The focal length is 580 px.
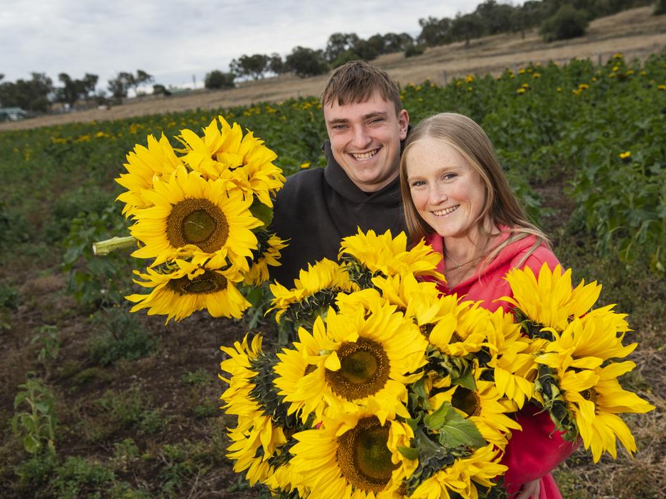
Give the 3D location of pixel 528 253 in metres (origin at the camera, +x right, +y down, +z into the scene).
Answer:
(0.57, 0.01, 1.69)

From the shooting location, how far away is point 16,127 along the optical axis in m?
49.6

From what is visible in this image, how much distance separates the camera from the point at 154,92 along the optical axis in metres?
76.2

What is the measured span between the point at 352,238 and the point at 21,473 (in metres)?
3.12

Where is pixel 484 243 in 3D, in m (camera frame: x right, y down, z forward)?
(0.49, -0.02, 1.87)

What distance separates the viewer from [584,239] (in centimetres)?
574

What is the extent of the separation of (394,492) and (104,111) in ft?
187

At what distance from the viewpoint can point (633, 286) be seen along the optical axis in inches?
187

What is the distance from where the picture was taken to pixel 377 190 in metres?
2.31

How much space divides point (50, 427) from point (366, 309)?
3.25m

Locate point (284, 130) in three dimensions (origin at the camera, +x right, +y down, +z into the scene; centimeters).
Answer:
(-89, -219, 1059)

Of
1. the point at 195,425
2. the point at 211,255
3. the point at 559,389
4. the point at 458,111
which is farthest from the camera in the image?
the point at 458,111

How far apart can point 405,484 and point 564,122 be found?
8.68 meters

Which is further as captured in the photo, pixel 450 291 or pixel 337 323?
pixel 450 291

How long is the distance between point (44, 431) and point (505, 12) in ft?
207

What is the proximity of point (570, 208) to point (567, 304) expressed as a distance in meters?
6.30

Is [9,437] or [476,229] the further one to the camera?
[9,437]

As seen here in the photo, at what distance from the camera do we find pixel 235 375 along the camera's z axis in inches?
56.2

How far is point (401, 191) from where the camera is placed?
2007mm

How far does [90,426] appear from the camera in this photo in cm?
388

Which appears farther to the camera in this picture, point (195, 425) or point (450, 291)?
point (195, 425)

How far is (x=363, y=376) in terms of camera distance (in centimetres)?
113

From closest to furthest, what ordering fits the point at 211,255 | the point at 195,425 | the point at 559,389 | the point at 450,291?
the point at 559,389 → the point at 211,255 → the point at 450,291 → the point at 195,425
